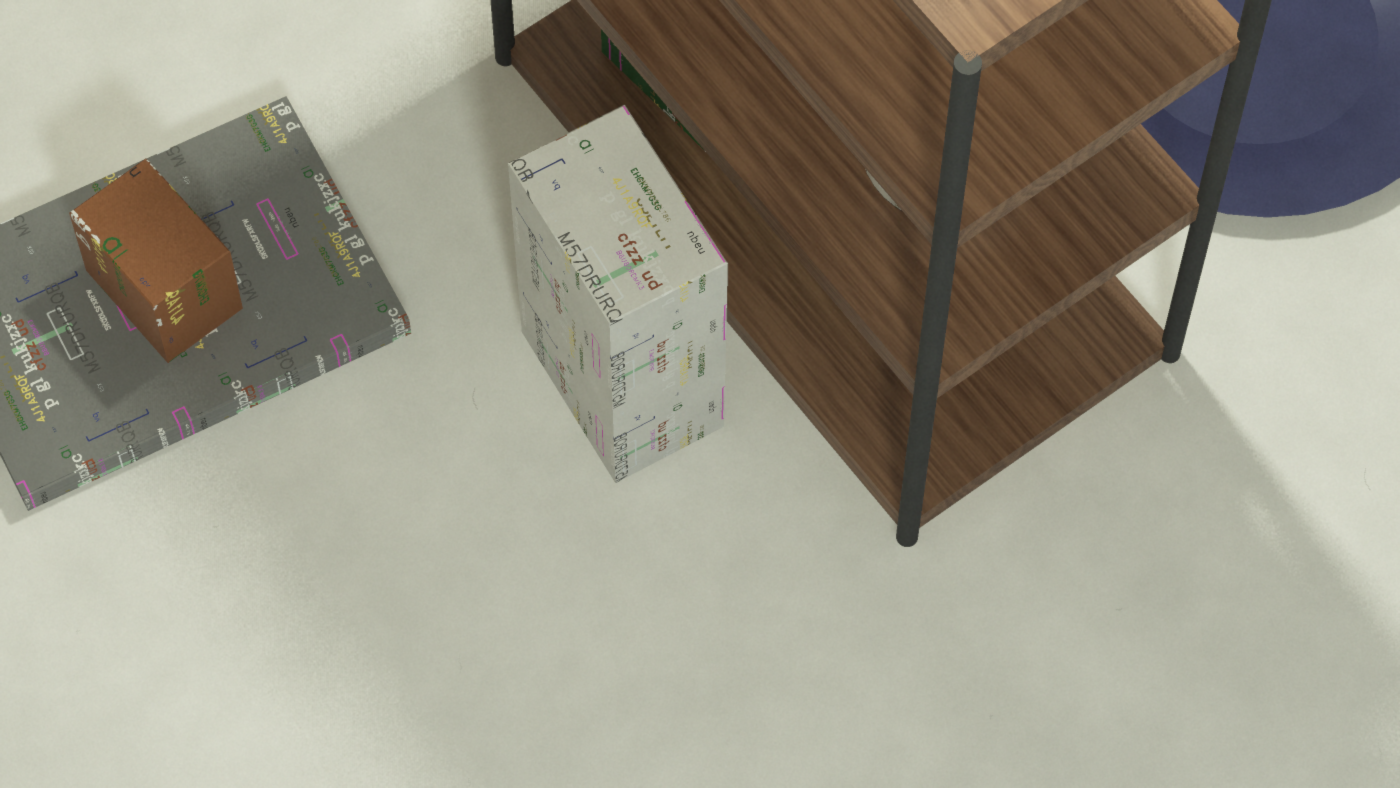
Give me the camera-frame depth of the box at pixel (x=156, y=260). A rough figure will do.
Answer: 2.0 meters
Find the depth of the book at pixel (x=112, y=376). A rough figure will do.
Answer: 2.0 meters
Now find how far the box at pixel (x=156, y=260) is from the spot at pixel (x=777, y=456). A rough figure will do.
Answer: 0.3 meters
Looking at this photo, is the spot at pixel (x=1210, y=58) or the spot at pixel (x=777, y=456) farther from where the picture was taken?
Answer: the spot at pixel (x=777, y=456)
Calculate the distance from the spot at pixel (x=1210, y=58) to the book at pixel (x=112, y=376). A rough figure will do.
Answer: 0.6 meters
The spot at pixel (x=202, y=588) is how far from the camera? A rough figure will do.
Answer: 2.0 meters
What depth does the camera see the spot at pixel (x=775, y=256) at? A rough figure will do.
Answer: 2.0 meters
